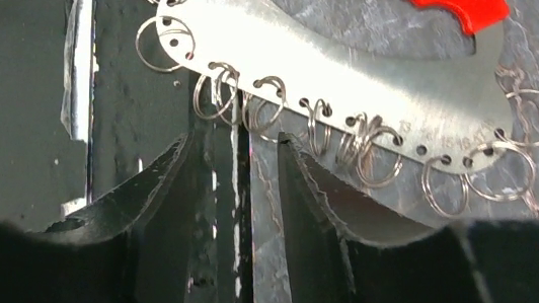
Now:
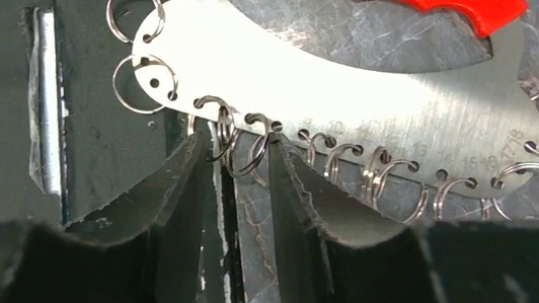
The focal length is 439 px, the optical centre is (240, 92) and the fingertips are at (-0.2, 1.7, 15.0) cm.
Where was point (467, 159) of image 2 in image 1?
[445, 139]
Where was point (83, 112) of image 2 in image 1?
[112, 68]
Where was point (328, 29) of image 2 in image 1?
[343, 12]
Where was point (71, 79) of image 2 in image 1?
[103, 37]
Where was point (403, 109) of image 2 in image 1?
[394, 91]
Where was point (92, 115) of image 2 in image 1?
[121, 71]
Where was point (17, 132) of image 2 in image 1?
[50, 81]
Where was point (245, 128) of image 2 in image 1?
[253, 92]
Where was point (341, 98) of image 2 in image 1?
[343, 77]
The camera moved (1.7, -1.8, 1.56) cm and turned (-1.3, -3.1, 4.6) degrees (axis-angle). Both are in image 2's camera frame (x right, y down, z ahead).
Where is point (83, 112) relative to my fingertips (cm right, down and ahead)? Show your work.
In image 1: (112, 68)
Lens distortion: small
Without the rotation = (112, 68) rotated by (1.3, 3.1, -4.6) degrees = (135, 68)
Disparity in x = 135 - 83 = 52 px
Pixels from centre = 135 - 240 = -105 px
Depth = (focal length * move right - pixels from centre * move ahead) / disparity = (439 * 1.7 - (-105) * 1.56) / 52 = (746.3 - (-163.8)) / 52 = 910.1 / 52 = 17.5 cm
Right of the camera = (x - centre x) * depth / focal length = (83 - 240) * 17.5 / 439 = -6.3 cm
Down from the camera = (y - centre y) * depth / focal length = (112 - 92) * 17.5 / 439 = 0.8 cm
Offset = (right, down, depth) - fingertips = (-6.3, 0.8, 17.5) - (-0.2, 1.7, 15.0) = (-6.1, -0.9, 2.5) cm
Between the fingers? no
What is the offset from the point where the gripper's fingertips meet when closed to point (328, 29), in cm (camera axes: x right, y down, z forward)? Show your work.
In image 1: (343, 12)
Lens distortion: small
Without the rotation = (343, 12) rotated by (1.3, 3.1, -4.6) degrees = (362, -9)
Disparity in y = -9 - 29 = -38 px
Pixels from centre = -9 - 92 = -101 px
Depth = (focal length * move down - pixels from centre * move ahead) / disparity = (439 * (-1.8) - (-101) * 1.56) / (-38) = (-790.2 - (-157.56)) / (-38) = -632.64 / (-38) = 16.6 cm
Right of the camera = (x - centre x) * depth / focal length = (328 - 240) * 16.6 / 439 = 3.3 cm
Down from the camera = (y - centre y) * depth / focal length = (29 - 92) * 16.6 / 439 = -2.4 cm
Offset = (right, down, depth) - fingertips = (3.3, -2.4, 16.6) - (-0.2, 1.7, 15.0) = (3.5, -4.1, 1.6) cm
Between the fingers? no
